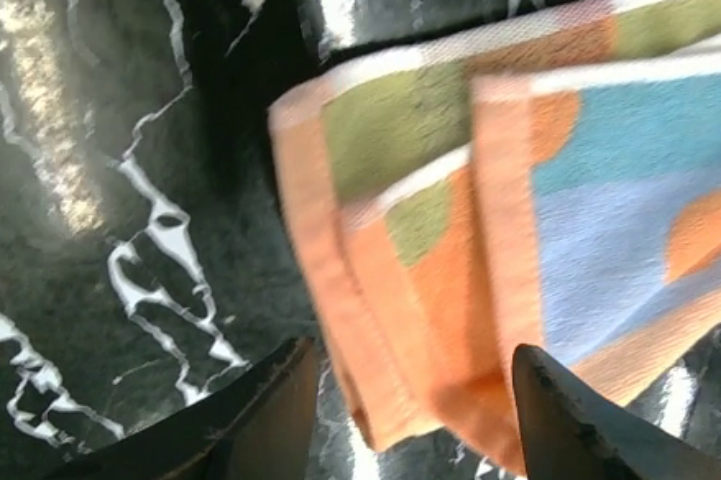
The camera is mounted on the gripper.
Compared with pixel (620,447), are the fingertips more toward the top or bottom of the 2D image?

The fingertips are nearer the top of the 2D image than pixel (620,447).

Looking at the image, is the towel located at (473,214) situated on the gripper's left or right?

Going by the photo, right.

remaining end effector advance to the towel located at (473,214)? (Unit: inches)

2.2 inches along the approach axis.

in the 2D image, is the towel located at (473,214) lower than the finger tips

No.

